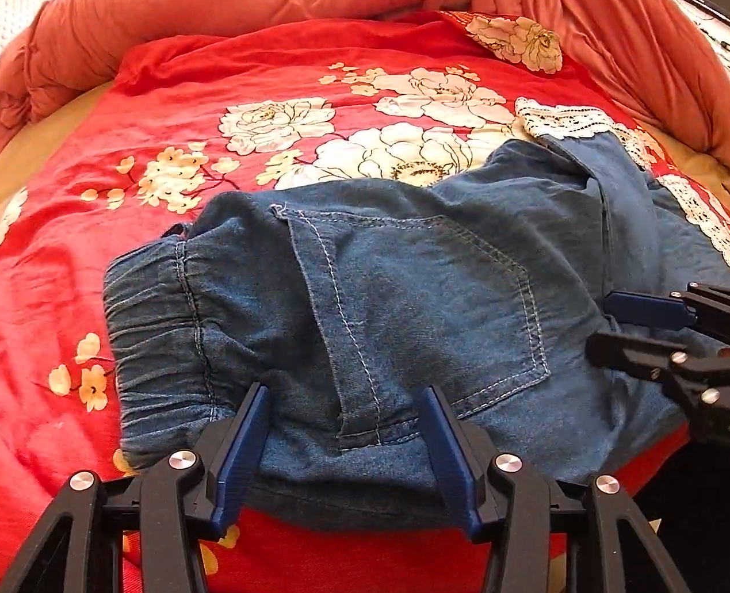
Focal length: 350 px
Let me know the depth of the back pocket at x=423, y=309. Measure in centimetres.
about 13.5 centimetres

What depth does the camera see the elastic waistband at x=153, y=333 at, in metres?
about 0.108 metres

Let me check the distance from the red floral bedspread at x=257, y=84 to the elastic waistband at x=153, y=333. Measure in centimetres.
about 37.3 centimetres

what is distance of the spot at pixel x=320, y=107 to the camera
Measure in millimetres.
about 314 millimetres

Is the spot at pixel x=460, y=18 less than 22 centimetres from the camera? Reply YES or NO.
NO

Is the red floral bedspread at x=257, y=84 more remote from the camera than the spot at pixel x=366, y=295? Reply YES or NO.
YES

